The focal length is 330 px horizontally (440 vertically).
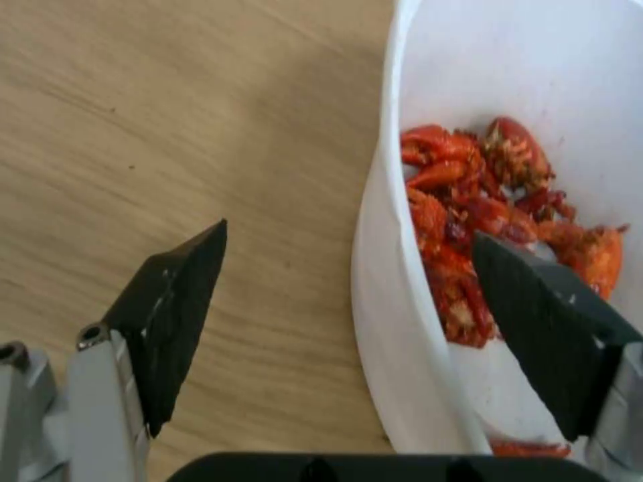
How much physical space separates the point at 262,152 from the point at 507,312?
0.140m

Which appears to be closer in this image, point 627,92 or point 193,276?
point 193,276

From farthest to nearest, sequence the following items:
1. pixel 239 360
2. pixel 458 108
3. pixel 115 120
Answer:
1. pixel 458 108
2. pixel 115 120
3. pixel 239 360

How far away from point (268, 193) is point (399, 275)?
0.363 feet

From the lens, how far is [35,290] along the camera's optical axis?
136 mm

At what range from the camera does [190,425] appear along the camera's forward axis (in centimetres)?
13.5

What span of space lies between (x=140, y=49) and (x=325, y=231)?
13.6 cm

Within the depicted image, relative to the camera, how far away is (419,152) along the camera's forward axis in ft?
0.626

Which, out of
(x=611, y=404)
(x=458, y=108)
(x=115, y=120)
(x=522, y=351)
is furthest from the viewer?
(x=458, y=108)

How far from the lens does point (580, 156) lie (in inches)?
7.99

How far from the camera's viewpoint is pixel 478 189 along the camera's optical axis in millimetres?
193

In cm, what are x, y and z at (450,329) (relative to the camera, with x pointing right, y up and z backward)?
(6.5, -3.3, -16.2)

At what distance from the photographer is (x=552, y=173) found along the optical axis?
20.9cm

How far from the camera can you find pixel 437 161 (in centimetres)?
18.9

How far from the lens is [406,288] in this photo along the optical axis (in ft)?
0.278

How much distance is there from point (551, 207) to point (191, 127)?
0.732ft

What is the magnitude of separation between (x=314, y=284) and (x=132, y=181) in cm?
10.0

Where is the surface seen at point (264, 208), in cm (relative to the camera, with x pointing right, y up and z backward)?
(-3.1, 1.4, -17.9)

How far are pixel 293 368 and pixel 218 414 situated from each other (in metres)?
0.036

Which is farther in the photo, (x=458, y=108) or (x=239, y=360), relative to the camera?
(x=458, y=108)

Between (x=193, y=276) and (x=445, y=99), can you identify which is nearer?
(x=193, y=276)

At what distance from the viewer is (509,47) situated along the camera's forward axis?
0.589ft

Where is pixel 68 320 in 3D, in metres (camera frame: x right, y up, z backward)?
(-0.106, -0.025, -0.135)
